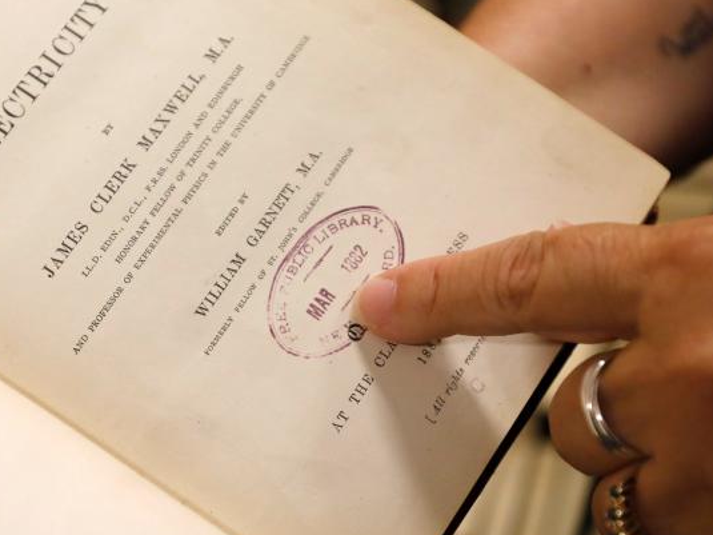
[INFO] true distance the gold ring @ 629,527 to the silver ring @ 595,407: 2.8 centimetres
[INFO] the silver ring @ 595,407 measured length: 2.0 centimetres
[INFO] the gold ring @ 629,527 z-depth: 33.2 centimetres
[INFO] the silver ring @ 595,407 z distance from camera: 32.9 centimetres
